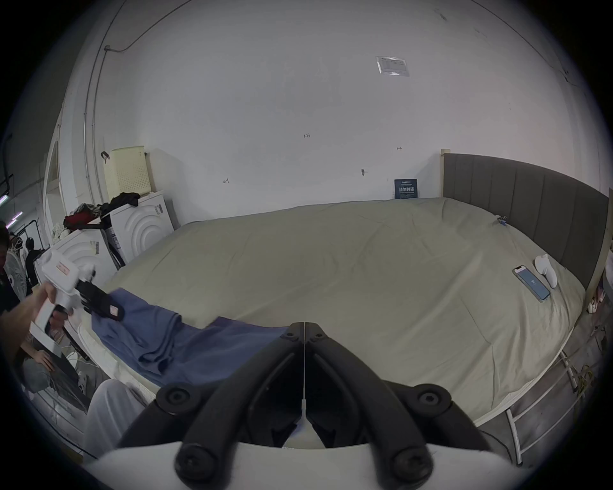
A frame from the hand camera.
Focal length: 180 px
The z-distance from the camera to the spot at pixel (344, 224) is 74.5 cm.
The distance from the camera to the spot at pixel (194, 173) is 119.7 cm.
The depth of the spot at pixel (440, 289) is 32.4 cm.
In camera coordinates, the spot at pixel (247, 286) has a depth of 44.2 cm.
